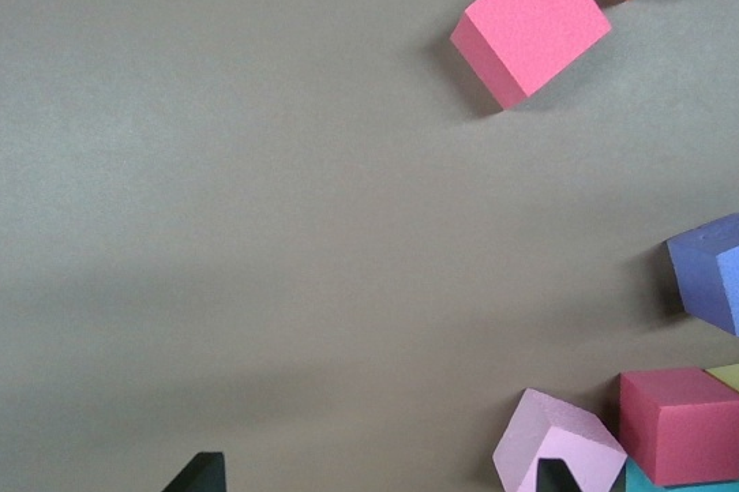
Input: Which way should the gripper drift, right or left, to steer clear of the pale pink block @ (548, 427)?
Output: Left.
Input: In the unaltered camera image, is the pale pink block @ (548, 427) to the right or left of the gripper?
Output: Right.
